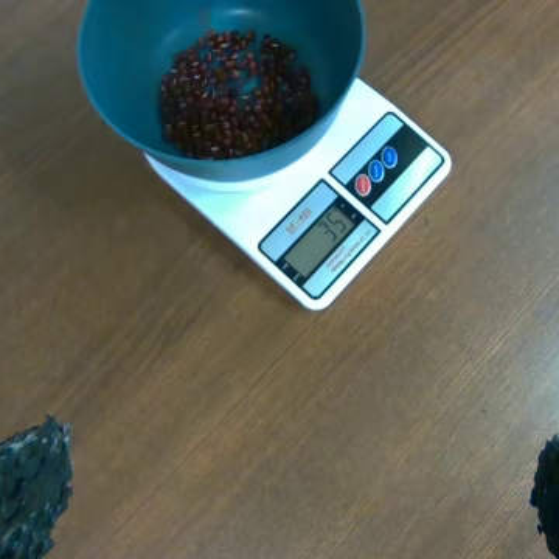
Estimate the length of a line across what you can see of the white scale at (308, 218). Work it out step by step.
Physical span ≈ 15.3 cm
Opposite edges: (232, 239), (369, 87)
Apparent span = √((369 − 232)² + (239 − 87)²) = 205 px
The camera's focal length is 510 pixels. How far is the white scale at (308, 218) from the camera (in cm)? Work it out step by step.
Distance = focal length × physical span / apparent span = 510 × 15.3 / 205 = 38.1 cm
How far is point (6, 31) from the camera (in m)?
0.421
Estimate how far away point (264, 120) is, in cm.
34.4
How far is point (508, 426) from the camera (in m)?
0.333
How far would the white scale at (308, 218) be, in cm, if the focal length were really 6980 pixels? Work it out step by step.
Distance = focal length × physical span / apparent span = 6980 × 15.3 / 205 = 520.9 cm
